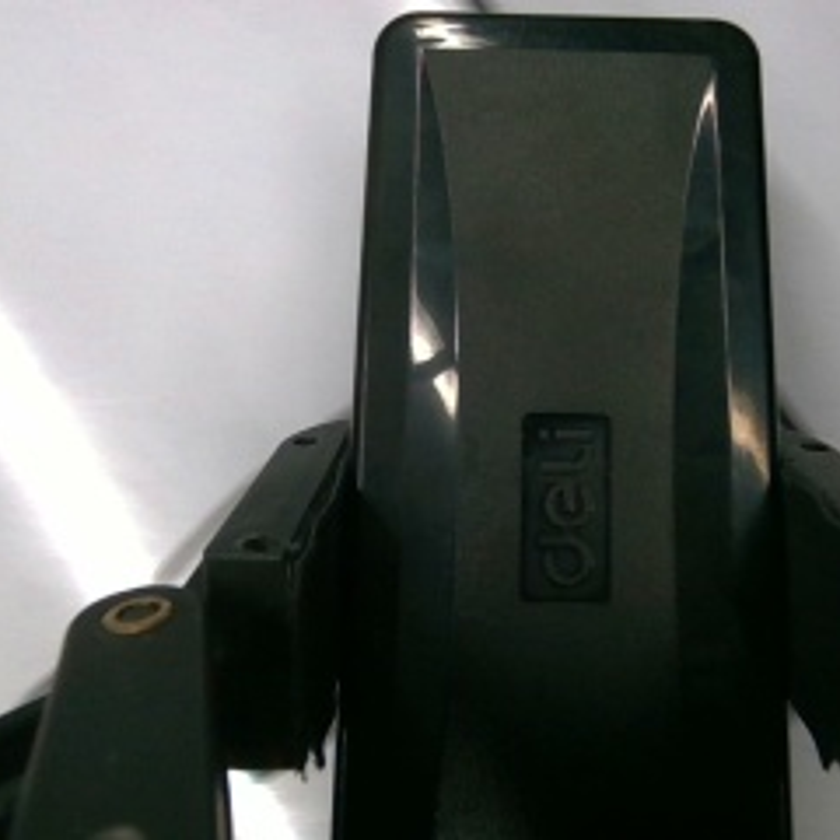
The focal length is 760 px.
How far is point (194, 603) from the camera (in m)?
0.063
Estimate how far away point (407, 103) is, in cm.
8.3
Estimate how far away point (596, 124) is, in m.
0.082
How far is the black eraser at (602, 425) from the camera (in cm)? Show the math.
Physical size: about 4.2 cm
Edge pixels: (358, 425), (768, 425)
Apparent size = 768 - 358 = 410 px
Depth = focal length * physical size / apparent size = 760 * 4.2 / 410 = 7.8 cm
